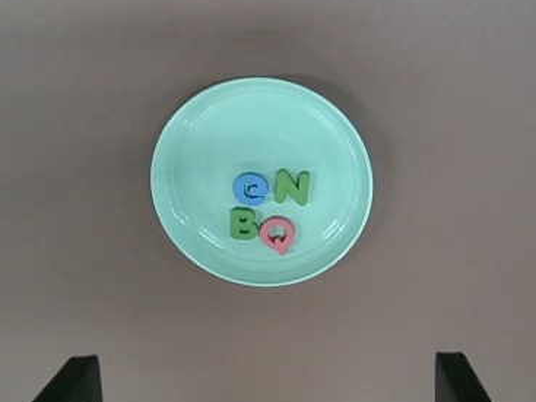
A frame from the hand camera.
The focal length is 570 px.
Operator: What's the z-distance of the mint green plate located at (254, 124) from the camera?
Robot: 510 millimeters
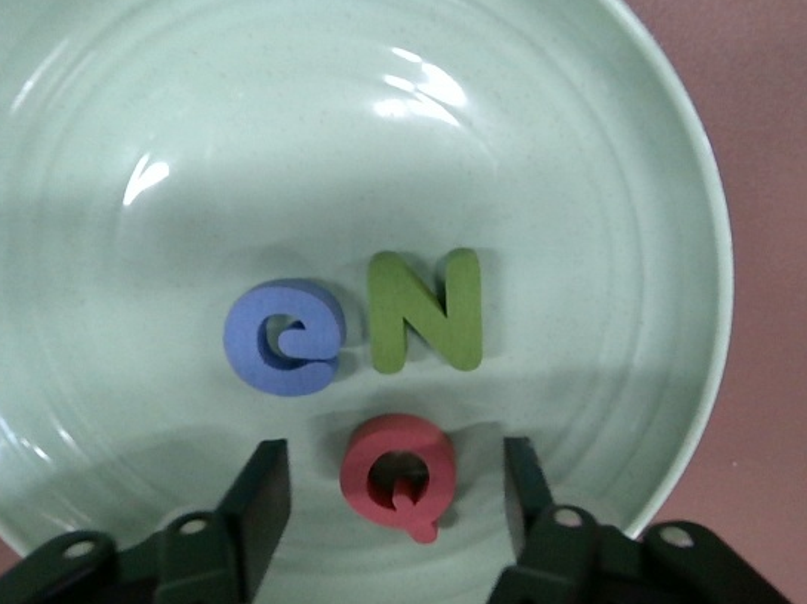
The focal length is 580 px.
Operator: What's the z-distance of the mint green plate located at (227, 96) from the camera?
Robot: 144 millimeters
